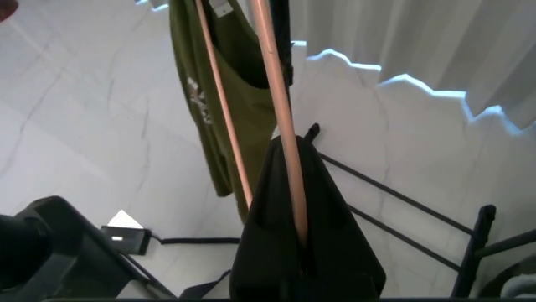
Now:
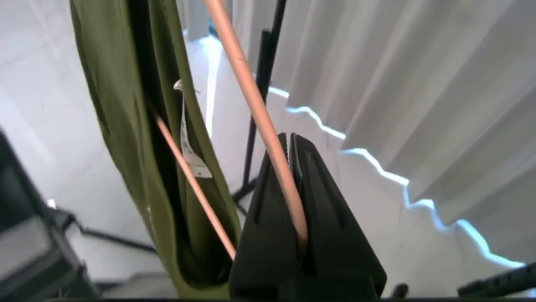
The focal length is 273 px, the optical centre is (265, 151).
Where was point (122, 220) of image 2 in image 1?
[191, 222]
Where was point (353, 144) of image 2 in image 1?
[391, 73]
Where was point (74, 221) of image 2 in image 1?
[151, 236]
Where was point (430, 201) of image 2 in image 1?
[498, 107]
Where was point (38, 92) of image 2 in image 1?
[71, 127]
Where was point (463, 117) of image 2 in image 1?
out of view
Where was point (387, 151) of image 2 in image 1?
[433, 68]
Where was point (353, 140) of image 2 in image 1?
[391, 69]
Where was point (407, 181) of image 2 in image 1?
[464, 93]
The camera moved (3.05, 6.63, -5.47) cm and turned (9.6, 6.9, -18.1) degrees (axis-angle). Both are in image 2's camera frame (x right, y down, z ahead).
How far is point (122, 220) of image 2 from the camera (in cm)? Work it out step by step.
In image 1: (191, 222)
Lens distortion: small
With the camera's turn undone = (191, 222) rotated by (-9.6, -6.9, 18.1) degrees = (121, 242)
Shift in y = 242 - 220 = 22 px
Pixels from centre = 242 - 151 = 91 px
Depth = (focal length × move down - pixels from centre × move ahead) / shift = (273 × 6.63 - 91 × (-5.47)) / 22 = (1809.99 - (-497.77)) / 22 = 2307.76 / 22 = 104.9 cm
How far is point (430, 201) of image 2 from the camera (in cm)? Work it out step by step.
In image 1: (498, 107)
Lens distortion: small
With the camera's turn undone = (498, 107) rotated by (-9.6, -6.9, 18.1) degrees = (443, 218)
Shift in y = 218 - 201 = 17 px
Pixels from centre = 218 - 151 = 67 px
Depth = (focal length × move down - pixels from centre × move ahead) / shift = (273 × 6.63 - 67 × (-5.47)) / 17 = (1809.99 - (-366.49)) / 17 = 2176.48 / 17 = 128.0 cm
